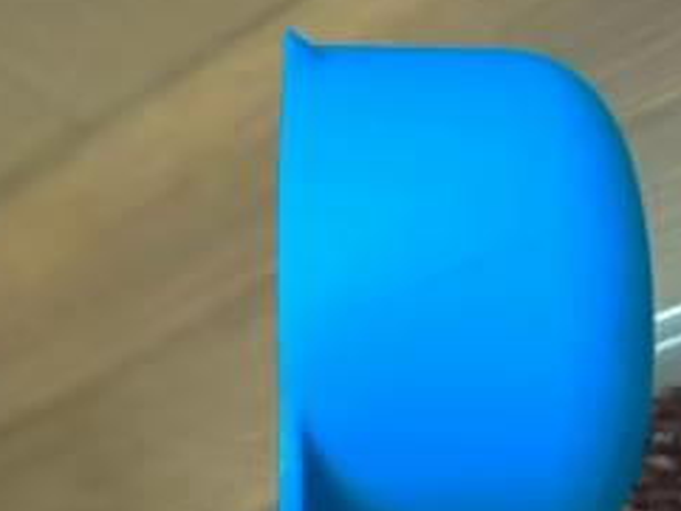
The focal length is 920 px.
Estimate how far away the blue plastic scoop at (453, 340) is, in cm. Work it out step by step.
Physical span ≈ 4.6 cm
Endpoints: (281, 340), (651, 340)
Span in pixels = 651 - 281 = 370 px
Distance from the camera = focal length · physical span / span in pixels = 920 · 4.6 / 370 = 11.4 cm
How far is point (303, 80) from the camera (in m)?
0.119
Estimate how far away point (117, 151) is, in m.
0.535
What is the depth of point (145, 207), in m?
0.508
